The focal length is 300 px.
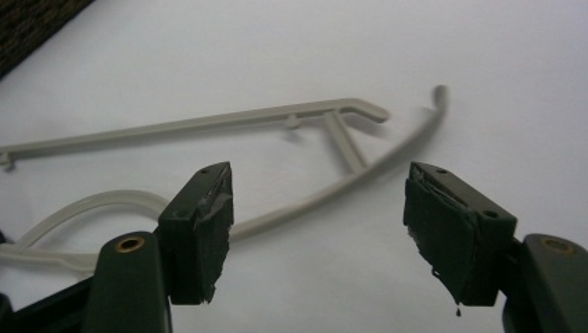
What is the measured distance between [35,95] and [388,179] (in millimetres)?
320

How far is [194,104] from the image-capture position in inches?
9.39

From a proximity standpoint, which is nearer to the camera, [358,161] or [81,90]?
[358,161]

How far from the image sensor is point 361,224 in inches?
6.80

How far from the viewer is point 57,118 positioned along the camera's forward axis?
0.845 feet

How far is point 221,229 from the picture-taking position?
8.3 centimetres

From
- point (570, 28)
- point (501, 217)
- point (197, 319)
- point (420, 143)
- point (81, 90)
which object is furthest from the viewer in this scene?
point (81, 90)

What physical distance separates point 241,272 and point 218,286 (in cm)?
1.5

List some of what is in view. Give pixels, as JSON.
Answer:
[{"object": "hanger", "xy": [291, 118]}]

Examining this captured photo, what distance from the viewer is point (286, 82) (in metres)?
0.23

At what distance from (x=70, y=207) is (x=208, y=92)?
129 millimetres

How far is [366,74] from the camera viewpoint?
22.5 cm

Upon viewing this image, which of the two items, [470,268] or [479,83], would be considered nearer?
[470,268]

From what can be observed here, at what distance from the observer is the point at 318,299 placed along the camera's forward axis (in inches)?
6.19

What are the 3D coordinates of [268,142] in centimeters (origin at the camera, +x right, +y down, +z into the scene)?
(-1.7, -1.7, 21.0)

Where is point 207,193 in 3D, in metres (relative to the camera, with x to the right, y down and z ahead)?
(-0.023, 0.007, 0.080)

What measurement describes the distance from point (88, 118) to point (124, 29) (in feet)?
0.37

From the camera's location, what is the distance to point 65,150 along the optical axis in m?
0.24
